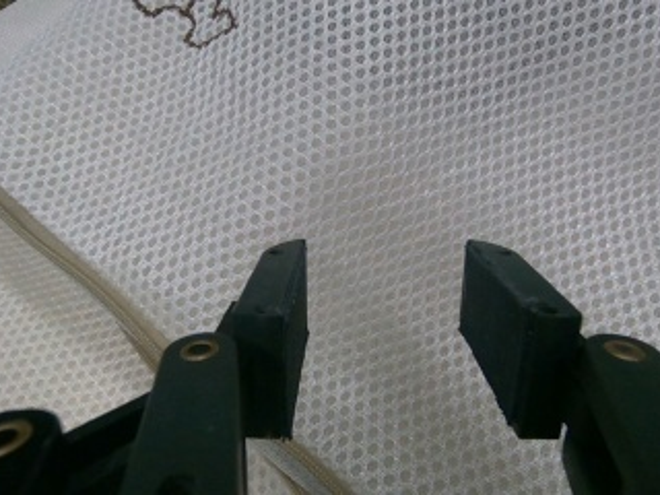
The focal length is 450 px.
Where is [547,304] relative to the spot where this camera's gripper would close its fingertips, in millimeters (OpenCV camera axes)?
(23, 3, -39)

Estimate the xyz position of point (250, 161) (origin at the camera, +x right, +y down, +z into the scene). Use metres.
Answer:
(-0.030, -0.033, 0.173)

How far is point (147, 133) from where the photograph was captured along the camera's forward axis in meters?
0.188

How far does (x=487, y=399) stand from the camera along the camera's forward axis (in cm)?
13.1

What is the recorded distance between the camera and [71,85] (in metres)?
0.199

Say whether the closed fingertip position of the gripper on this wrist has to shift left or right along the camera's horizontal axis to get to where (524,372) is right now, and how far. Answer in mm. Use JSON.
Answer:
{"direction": "right", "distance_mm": 19}

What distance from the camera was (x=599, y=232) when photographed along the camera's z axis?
0.152m

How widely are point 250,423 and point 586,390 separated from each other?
0.054 metres

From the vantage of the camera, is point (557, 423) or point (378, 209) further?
point (378, 209)

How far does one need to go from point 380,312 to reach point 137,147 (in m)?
0.120

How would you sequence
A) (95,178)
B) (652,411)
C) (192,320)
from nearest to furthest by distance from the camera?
(652,411) → (192,320) → (95,178)

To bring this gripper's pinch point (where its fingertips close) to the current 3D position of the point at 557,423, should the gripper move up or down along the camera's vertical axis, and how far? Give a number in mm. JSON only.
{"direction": "down", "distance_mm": 23}

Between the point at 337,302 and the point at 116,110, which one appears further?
the point at 116,110

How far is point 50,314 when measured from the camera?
0.174 meters

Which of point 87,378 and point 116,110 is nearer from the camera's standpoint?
point 87,378

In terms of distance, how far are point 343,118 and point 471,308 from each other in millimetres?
99

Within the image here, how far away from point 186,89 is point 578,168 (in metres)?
0.158

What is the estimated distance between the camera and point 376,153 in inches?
6.56

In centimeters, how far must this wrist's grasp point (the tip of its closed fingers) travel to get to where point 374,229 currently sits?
5.1

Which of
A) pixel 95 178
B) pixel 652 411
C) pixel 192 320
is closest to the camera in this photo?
pixel 652 411

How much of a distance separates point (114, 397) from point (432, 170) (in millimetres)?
136

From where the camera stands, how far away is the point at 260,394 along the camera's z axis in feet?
0.252

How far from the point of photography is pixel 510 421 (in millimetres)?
76

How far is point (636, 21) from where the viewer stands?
0.166 metres

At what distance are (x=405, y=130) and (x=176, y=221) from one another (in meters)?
0.093

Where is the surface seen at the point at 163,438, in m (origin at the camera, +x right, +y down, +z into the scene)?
(-0.020, 0.023, 0.054)

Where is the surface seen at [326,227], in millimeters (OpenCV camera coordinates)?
(-1, -7, 163)
